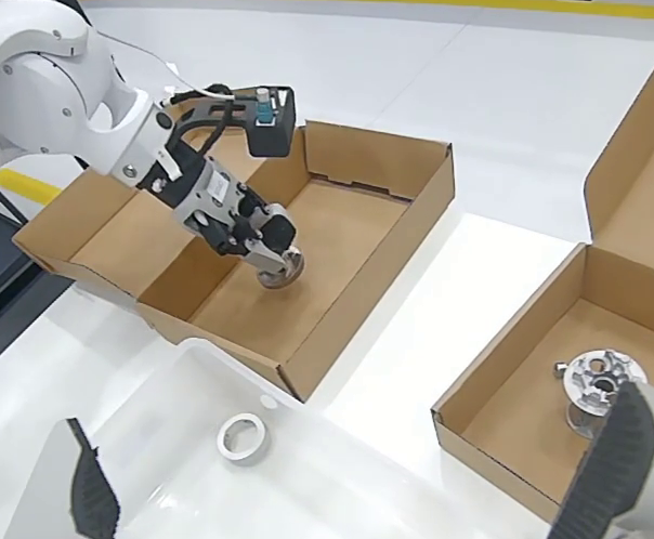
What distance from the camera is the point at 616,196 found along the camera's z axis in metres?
0.431

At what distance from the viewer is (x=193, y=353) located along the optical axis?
18.73 inches

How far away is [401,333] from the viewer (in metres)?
0.516

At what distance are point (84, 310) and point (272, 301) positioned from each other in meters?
0.258

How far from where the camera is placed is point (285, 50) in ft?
6.984

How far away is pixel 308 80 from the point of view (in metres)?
1.934

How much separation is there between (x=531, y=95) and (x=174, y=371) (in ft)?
4.682

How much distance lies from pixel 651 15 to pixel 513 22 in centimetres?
42.0

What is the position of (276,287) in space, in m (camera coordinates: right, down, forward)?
(-0.061, 0.028, 0.598)

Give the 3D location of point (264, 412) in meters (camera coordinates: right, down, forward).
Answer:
(-0.065, 0.144, 0.497)

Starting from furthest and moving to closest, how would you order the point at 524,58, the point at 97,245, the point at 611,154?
the point at 524,58 > the point at 97,245 > the point at 611,154

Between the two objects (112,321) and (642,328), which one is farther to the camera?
(112,321)

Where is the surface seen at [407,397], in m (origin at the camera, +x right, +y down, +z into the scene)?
(0.070, 0.122, 0.466)

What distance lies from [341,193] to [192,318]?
24.1cm

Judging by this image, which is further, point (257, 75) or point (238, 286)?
point (257, 75)

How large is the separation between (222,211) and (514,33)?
5.284 ft

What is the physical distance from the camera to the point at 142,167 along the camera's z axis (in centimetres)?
48.0

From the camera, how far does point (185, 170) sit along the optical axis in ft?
1.633

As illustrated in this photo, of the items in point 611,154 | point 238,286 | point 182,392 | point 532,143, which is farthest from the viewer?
point 532,143

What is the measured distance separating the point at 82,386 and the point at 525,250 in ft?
1.660

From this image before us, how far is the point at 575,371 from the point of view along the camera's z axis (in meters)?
0.379

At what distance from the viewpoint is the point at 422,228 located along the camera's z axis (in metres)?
0.584
